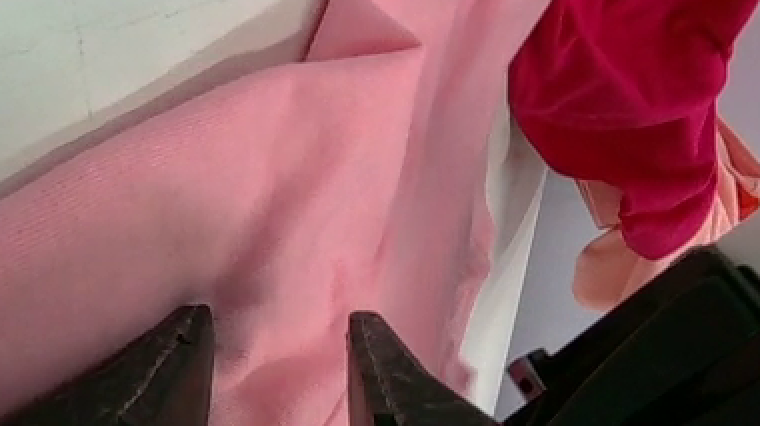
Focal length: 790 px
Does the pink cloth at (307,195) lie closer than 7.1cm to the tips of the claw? yes
